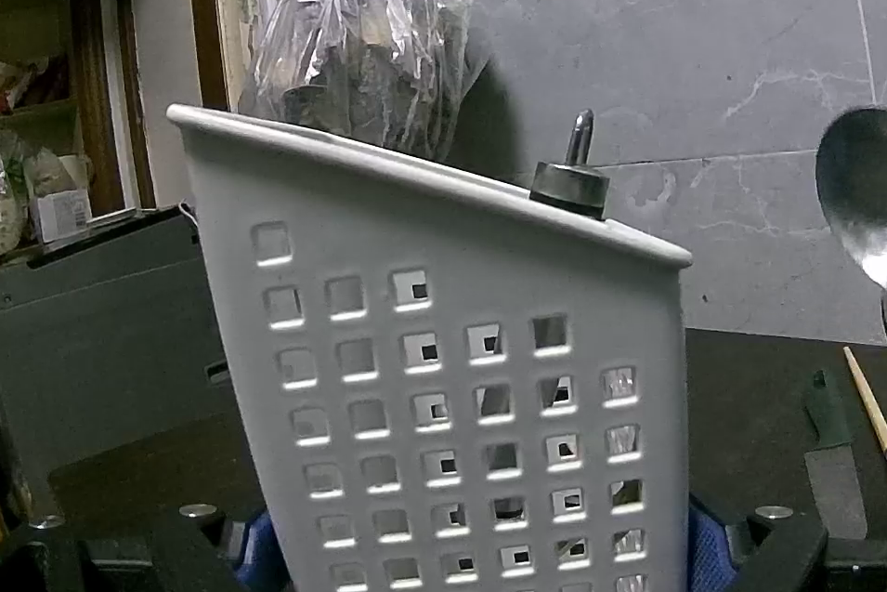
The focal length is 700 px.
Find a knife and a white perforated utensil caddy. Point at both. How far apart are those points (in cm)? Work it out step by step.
Knife: at (832, 464), depth: about 29.9 cm
White perforated utensil caddy: at (456, 360), depth: about 9.8 cm
Gap in the image plane: about 17.9 cm
Depth gap = 29.9 - 9.8 = 20.1 cm
Straight-line distance = sqrt(gap in the image plane^2 + depth gap^2) = sqrt(17.9^2 + 20.1^2) = 26.9 cm
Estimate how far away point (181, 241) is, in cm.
107.2
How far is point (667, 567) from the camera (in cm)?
10.6
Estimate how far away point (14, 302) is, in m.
0.870
